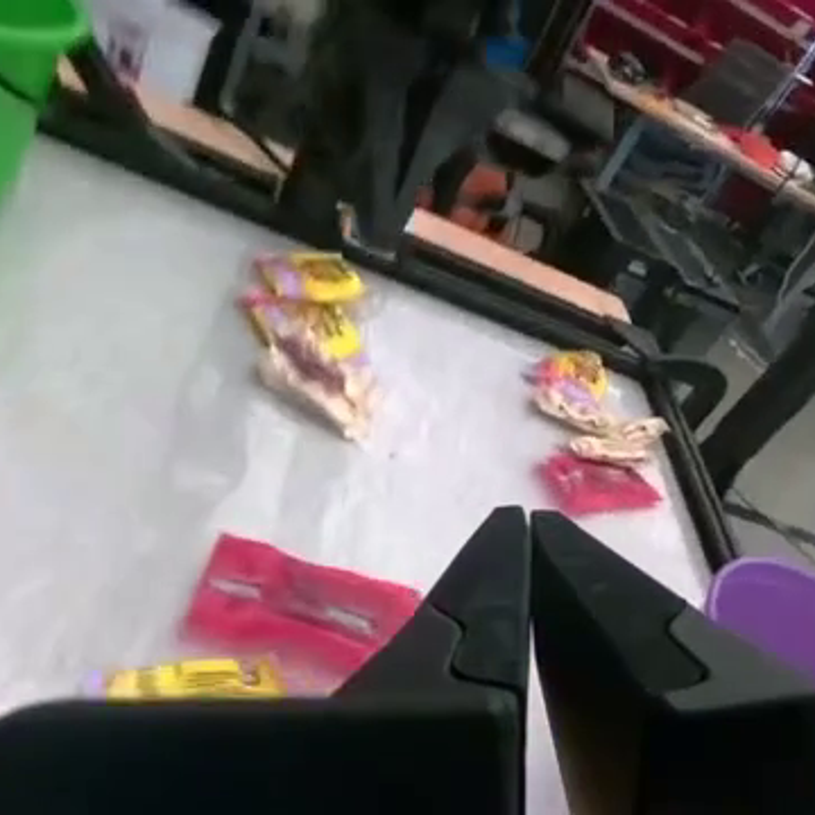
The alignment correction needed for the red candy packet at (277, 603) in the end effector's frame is 9.8 centimeters to the left and 15.7 centimeters down.
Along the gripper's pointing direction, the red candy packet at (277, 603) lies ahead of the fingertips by 20.8 centimeters.
